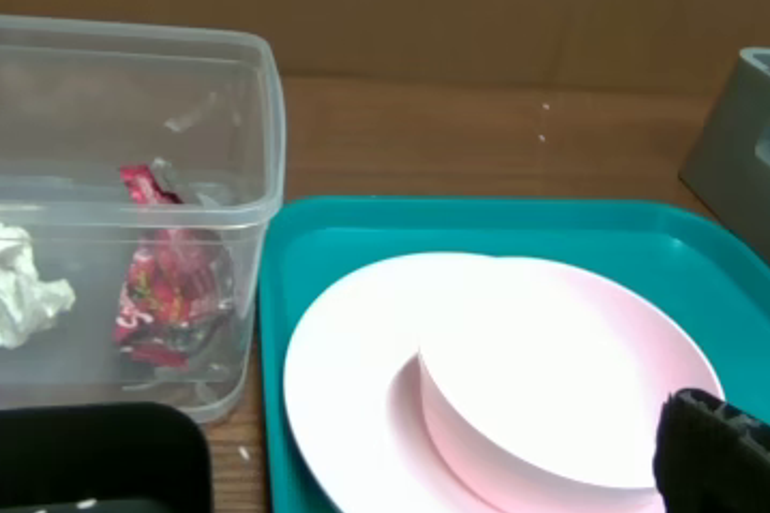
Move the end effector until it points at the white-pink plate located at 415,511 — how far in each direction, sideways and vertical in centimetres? right by 3.2 centimetres / down by 15.2 centimetres
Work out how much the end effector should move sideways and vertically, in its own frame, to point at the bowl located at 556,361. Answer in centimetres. right by 10.5 centimetres / down by 14.6 centimetres
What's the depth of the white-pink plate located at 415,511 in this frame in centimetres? 25.5 centimetres
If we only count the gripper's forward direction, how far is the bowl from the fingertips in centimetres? 17.8 centimetres
